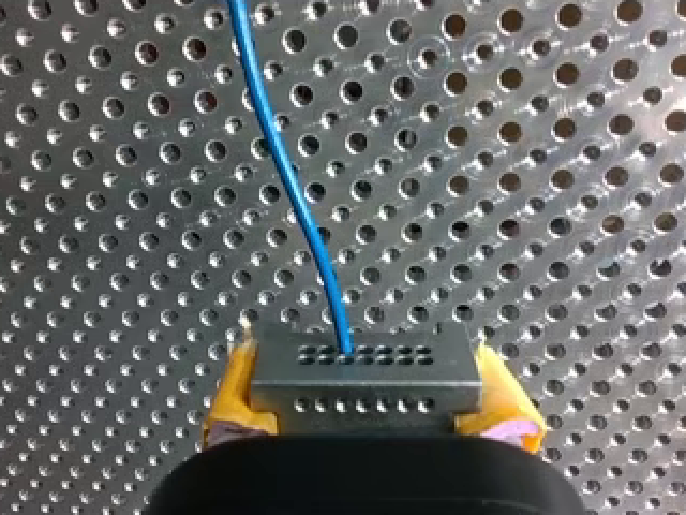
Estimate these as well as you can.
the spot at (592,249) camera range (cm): 26.7
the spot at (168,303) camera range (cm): 31.0
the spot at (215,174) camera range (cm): 27.8
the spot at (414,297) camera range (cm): 28.8
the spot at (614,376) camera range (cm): 28.9
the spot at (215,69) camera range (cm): 25.8
